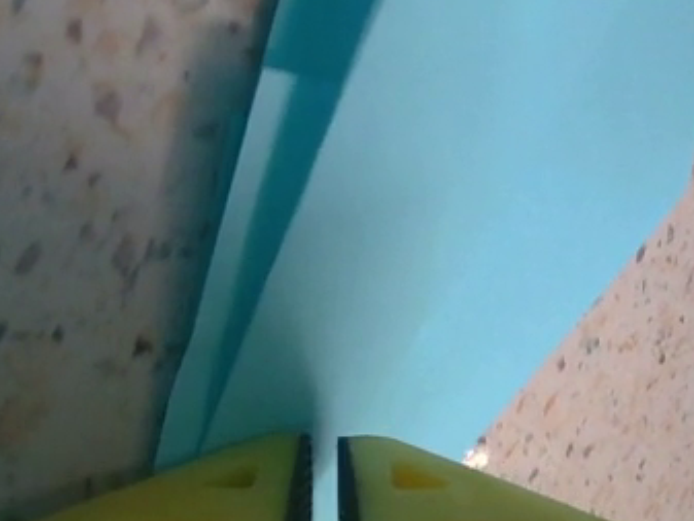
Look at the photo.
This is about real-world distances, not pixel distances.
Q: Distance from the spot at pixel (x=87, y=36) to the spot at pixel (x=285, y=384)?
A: 43 millimetres.
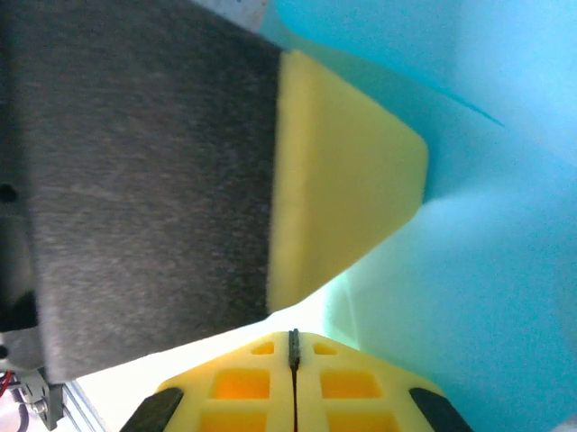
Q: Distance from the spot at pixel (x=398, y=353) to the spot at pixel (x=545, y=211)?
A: 47 millimetres.
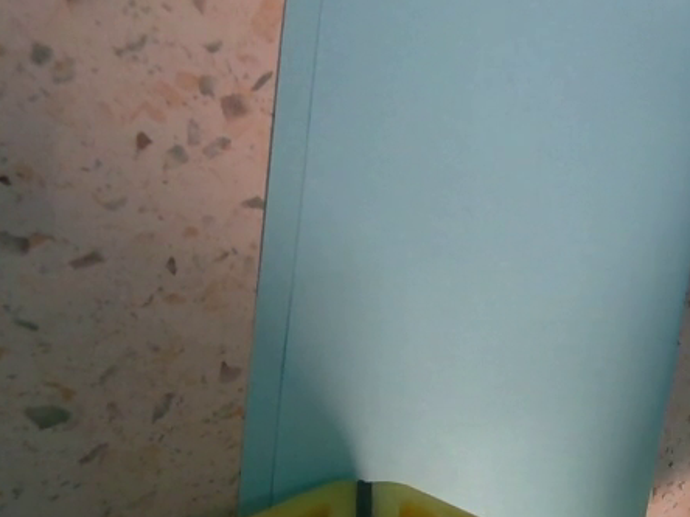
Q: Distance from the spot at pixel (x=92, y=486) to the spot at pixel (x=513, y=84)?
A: 85 millimetres.
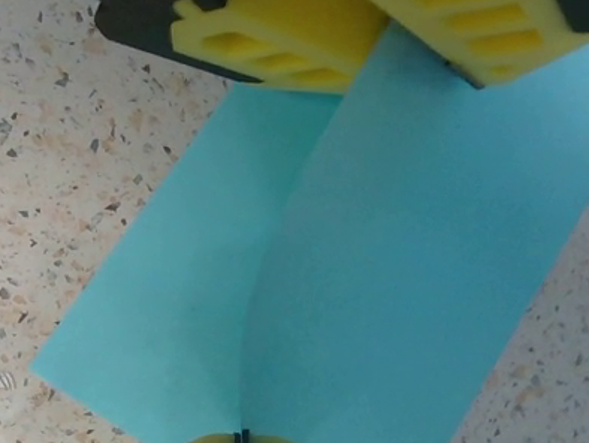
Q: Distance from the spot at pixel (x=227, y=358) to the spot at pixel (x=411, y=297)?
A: 47 millimetres.
